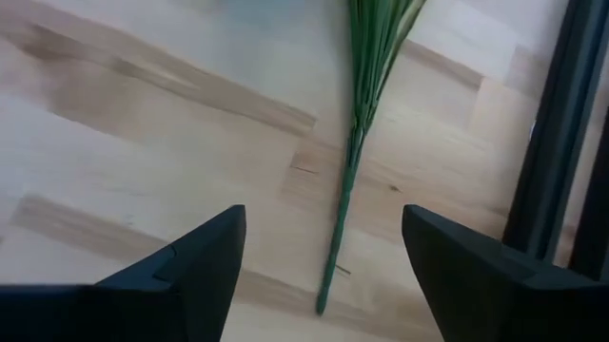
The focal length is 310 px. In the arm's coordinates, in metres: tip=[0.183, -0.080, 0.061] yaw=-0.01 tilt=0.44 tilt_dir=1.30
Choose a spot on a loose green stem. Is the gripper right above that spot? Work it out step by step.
Loose green stem: pixel (344, 205)
Spot straight below the gripper: (305, 206)
Offset right in the picture: about 0.024 m
Offset up in the picture: about 0.001 m
Picture right, in the arm's axes = (cos(yaw), sin(yaw)) = (cos(-0.01), sin(-0.01)) = (1.000, -0.010)
Picture up, in the arm's axes = (-sin(yaw), cos(yaw)) = (0.010, 1.000)
Move = offset right * picture right + offset up * picture up = 0.024 * (1.000, -0.010) + 0.001 * (0.010, 1.000) = (0.024, 0.001) m
Target = tip + move = (0.183, -0.080) + (0.024, 0.001) = (0.207, -0.079) m
Distance to move = sqrt(0.024^2 + 0.001^2) = 0.024 m
Lined up (within 0.02 m)? 0.024 >= 0.02, so no
